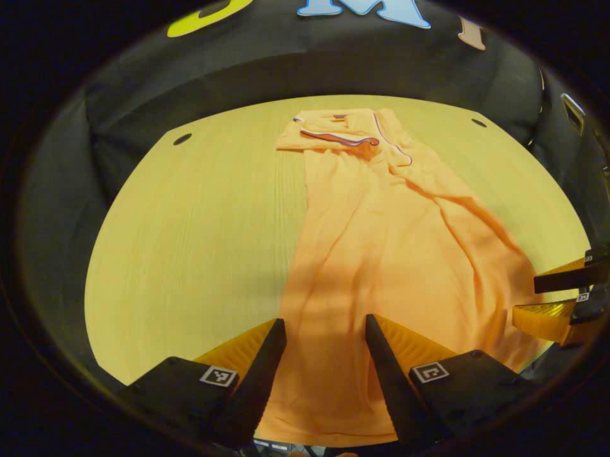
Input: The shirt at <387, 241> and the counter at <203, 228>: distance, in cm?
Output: 21.2 centimeters
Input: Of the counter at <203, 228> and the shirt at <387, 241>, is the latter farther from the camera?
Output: no
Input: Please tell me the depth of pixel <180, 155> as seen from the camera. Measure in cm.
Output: 36.5 centimeters
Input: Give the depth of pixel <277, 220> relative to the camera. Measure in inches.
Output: 8.8 inches
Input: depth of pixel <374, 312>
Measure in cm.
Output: 15.1 centimeters
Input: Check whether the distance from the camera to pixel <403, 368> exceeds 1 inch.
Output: yes
